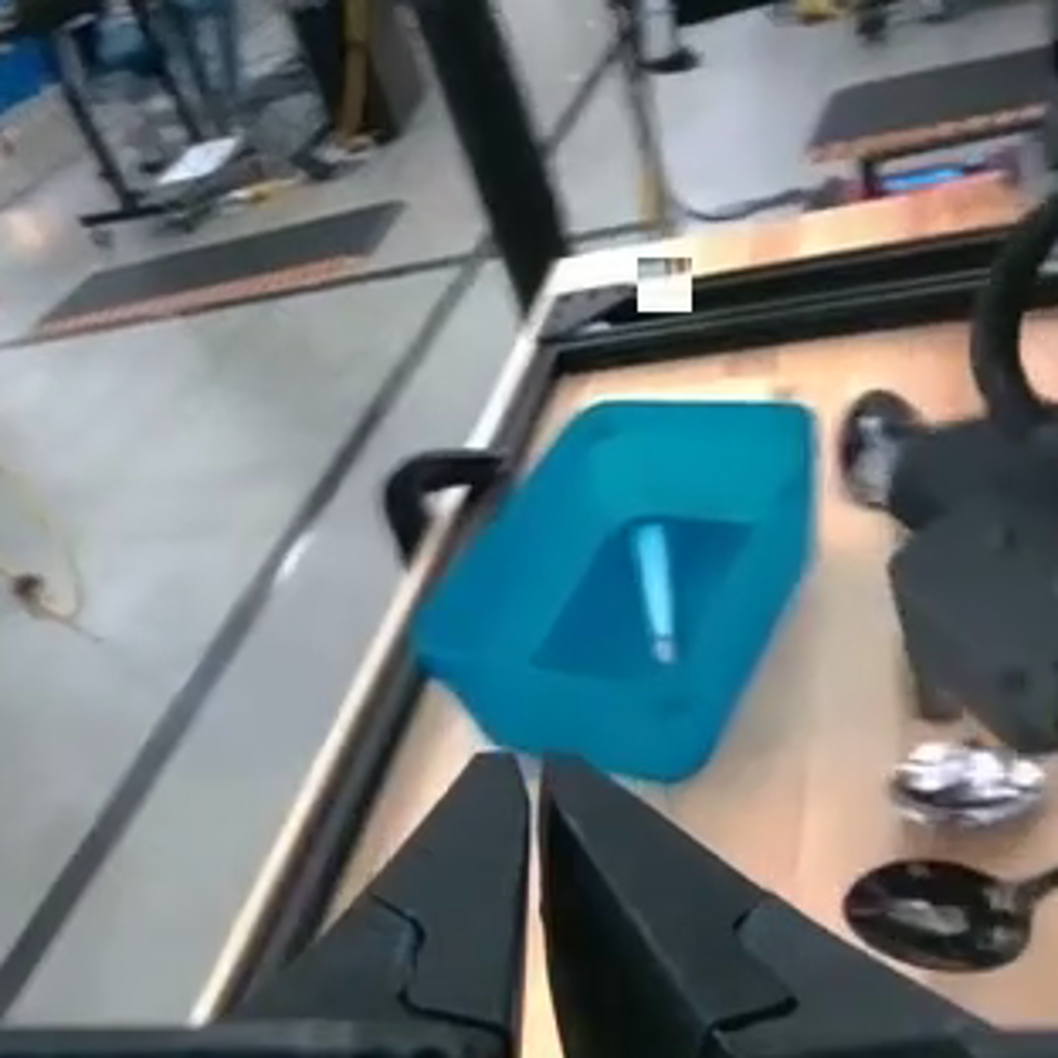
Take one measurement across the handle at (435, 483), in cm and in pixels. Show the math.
Actual size ≈ 6.8 cm
Endpoints: (390, 524), (477, 448)
Size in the image = √((477 − 390)² + (524 − 448)²) = 116 px
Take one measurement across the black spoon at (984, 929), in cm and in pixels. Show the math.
Actual size ≈ 3.0 cm
Endpoints: (981, 872), (986, 967)
Size in the image = √((986 − 981)² + (967 − 872)²) = 95 px
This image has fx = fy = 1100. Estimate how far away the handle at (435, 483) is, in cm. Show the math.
Distance from the camera = focal length × actual size / size in the image = 1100 × 6.8 / 116 = 64.5 cm
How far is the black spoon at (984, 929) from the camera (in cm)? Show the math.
Distance from the camera = focal length × actual size / size in the image = 1100 × 3.0 / 95 = 34.7 cm
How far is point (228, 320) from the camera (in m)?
3.426
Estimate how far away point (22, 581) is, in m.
2.601
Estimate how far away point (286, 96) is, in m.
4.548
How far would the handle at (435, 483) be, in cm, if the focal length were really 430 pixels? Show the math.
Distance from the camera = focal length × actual size / size in the image = 430 × 6.8 / 116 = 25.2 cm
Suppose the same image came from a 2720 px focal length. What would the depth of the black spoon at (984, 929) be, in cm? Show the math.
Distance from the camera = focal length × actual size / size in the image = 2720 × 3.0 / 95 = 85.9 cm
